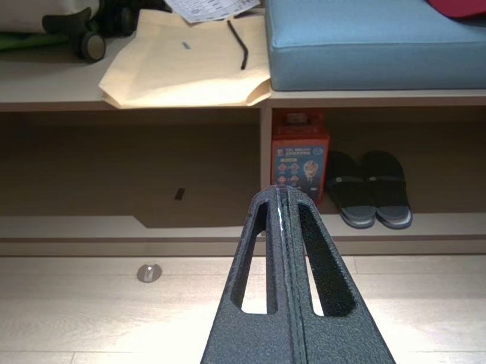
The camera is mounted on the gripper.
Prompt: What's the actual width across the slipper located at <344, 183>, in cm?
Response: 9.5 centimetres.

